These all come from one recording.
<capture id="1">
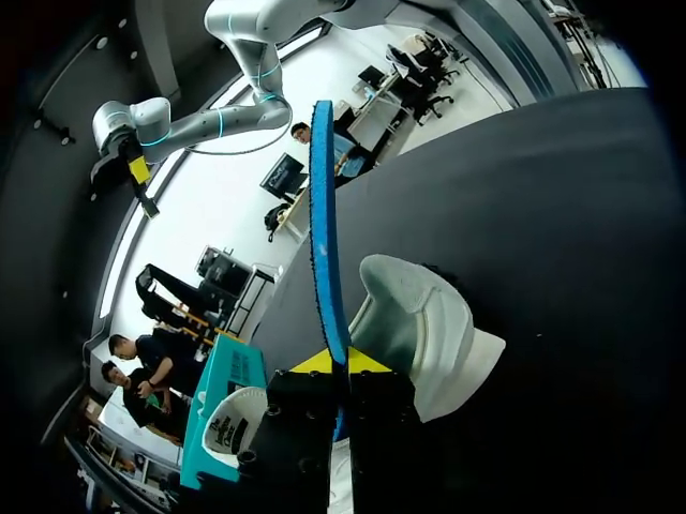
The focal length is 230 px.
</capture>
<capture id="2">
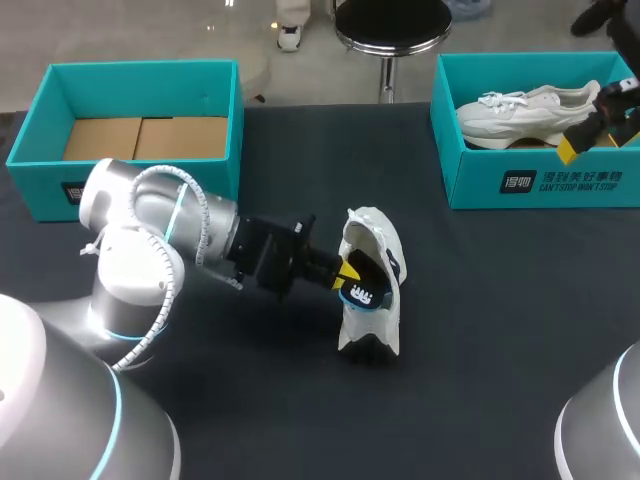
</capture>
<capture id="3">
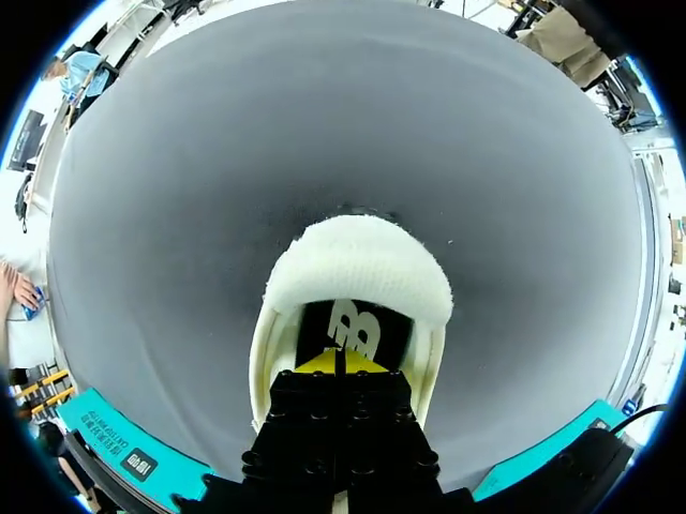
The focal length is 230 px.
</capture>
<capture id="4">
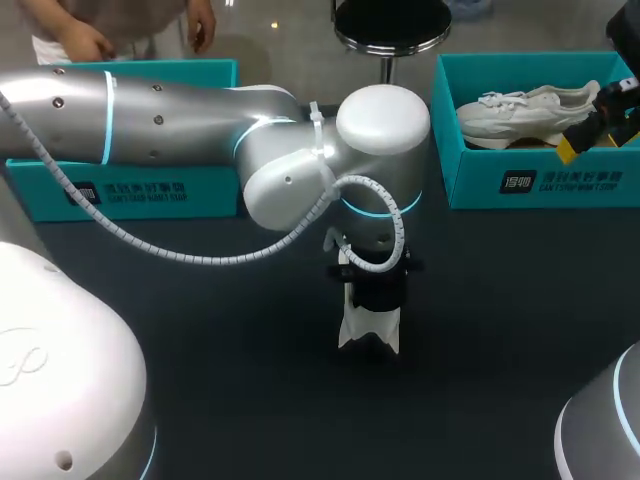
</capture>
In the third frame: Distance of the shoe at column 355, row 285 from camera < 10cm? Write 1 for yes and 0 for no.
1
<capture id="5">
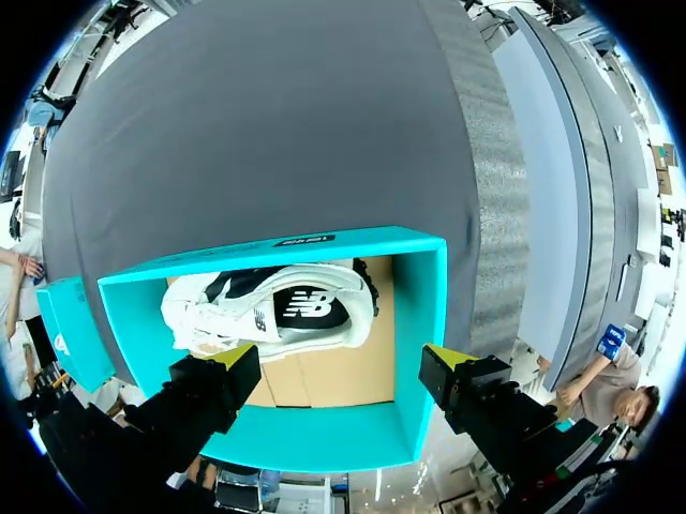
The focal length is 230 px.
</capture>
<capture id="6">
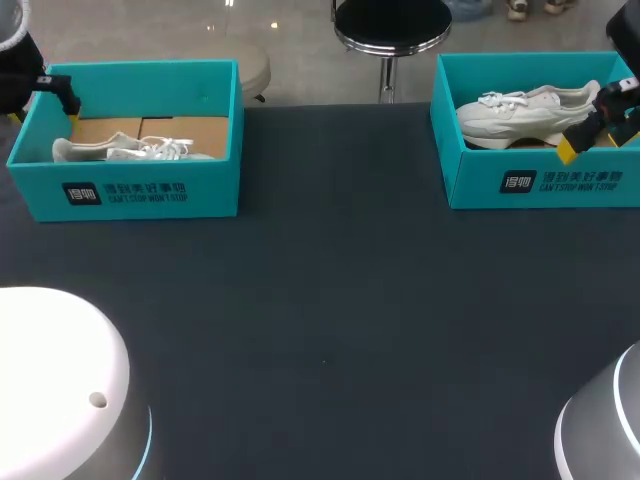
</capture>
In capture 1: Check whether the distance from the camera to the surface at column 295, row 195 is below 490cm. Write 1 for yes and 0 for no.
1
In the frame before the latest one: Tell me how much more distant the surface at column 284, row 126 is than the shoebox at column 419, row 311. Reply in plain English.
5.6cm farther.
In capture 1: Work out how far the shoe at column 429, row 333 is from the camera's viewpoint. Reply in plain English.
Looks like 11.8cm.
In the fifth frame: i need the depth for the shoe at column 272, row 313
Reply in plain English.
Roughly 20.6cm from the viewpoint.
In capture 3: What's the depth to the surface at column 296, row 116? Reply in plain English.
15.3cm, roughly.
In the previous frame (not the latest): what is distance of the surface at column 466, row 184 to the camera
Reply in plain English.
27.0cm.
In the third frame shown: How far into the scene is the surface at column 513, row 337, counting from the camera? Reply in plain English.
About 15.7cm from the camera.
